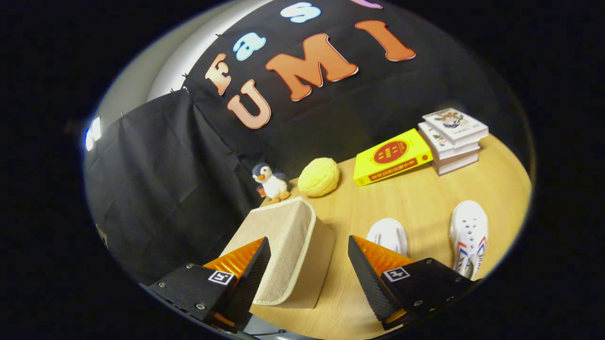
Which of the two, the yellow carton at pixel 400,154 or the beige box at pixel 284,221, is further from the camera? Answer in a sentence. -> Of the pair the yellow carton at pixel 400,154 and the beige box at pixel 284,221, the one farther out is the yellow carton.
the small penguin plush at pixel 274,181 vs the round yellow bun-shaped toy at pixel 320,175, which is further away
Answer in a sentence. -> Given the small penguin plush at pixel 274,181 and the round yellow bun-shaped toy at pixel 320,175, the farther one from the lens is the small penguin plush.
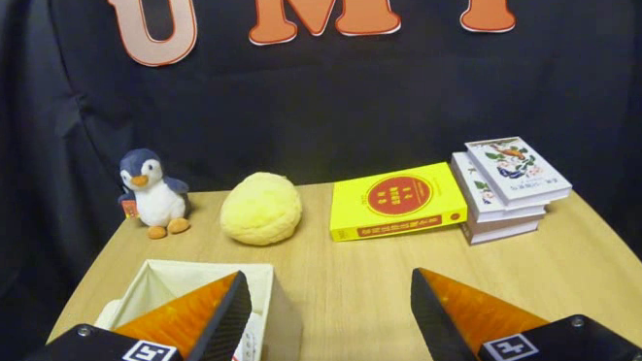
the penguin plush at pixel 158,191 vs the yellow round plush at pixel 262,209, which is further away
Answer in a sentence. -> Given the penguin plush at pixel 158,191 and the yellow round plush at pixel 262,209, the farther one from the lens is the penguin plush.
